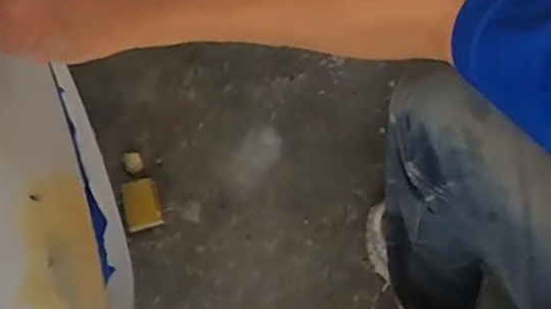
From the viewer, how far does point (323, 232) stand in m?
0.957

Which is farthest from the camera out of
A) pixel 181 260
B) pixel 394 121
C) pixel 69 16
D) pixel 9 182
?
pixel 181 260

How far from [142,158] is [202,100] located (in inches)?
5.60

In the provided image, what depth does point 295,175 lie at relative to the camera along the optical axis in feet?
3.195

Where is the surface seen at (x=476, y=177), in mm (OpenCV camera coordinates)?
(193, 22, 568)

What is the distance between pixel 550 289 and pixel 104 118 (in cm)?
70.0

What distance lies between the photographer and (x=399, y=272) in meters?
0.768

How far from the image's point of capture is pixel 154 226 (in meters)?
0.949

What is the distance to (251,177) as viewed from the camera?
38.62 inches

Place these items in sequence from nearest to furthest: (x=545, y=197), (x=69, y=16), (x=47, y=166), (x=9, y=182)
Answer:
1. (x=69, y=16)
2. (x=9, y=182)
3. (x=47, y=166)
4. (x=545, y=197)

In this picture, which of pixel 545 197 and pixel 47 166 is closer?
pixel 47 166

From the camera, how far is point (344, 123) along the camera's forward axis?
101.8cm

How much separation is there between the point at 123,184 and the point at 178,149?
0.107 m

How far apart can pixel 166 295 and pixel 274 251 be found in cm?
18.5

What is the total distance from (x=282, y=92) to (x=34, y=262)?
0.640 metres

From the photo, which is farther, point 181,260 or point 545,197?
point 181,260

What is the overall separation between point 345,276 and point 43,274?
1.947 ft

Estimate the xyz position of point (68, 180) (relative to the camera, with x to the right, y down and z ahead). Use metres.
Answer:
(-0.178, 0.022, 0.500)

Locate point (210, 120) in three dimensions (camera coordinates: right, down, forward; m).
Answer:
(-0.112, -0.059, 1.011)

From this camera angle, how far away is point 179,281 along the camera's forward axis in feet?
3.065

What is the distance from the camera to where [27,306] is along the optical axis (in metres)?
0.413

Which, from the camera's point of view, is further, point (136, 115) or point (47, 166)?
point (136, 115)

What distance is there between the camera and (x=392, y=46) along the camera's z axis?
1.312 ft
